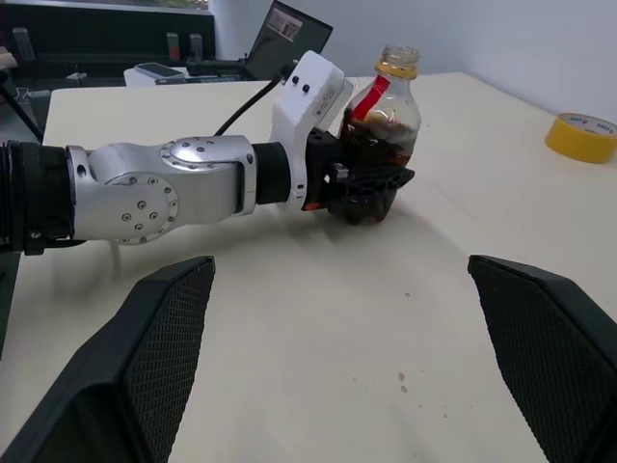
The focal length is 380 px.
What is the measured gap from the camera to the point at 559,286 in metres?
0.074

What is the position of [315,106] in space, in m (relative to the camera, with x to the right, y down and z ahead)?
(0.008, -0.082, 0.249)

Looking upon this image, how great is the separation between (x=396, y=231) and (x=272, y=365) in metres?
0.177

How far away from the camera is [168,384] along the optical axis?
71 mm

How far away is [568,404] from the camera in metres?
0.066

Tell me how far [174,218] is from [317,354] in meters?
0.130

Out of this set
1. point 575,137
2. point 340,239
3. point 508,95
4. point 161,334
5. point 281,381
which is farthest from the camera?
point 508,95

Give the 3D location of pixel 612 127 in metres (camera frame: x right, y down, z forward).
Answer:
(0.433, -0.146, 0.527)

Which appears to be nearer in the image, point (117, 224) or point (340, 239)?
point (117, 224)

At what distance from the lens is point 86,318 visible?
24.8cm

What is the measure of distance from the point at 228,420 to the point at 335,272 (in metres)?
0.137

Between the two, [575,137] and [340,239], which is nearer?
[340,239]

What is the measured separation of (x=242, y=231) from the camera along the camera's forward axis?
1.080ft

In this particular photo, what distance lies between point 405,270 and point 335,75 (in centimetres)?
16.1

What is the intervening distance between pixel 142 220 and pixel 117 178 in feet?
0.102

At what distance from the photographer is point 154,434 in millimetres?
65

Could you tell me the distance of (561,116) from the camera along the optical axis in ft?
1.785

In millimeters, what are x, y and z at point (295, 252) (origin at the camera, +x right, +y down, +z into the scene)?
(-7, 17, 316)

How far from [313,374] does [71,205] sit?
0.576ft

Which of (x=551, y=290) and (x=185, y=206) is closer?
(x=551, y=290)

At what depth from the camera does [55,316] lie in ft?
0.810

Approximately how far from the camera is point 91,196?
0.219 metres

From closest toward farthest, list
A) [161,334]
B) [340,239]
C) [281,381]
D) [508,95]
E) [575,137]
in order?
1. [161,334]
2. [281,381]
3. [340,239]
4. [575,137]
5. [508,95]
